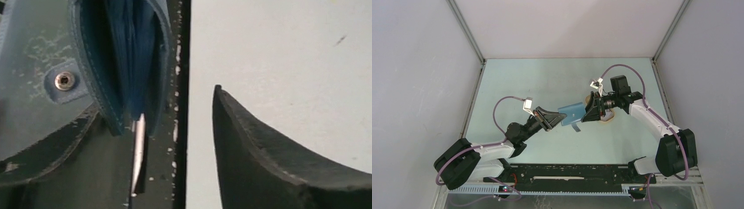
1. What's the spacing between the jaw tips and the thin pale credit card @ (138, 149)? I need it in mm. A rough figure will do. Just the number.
292
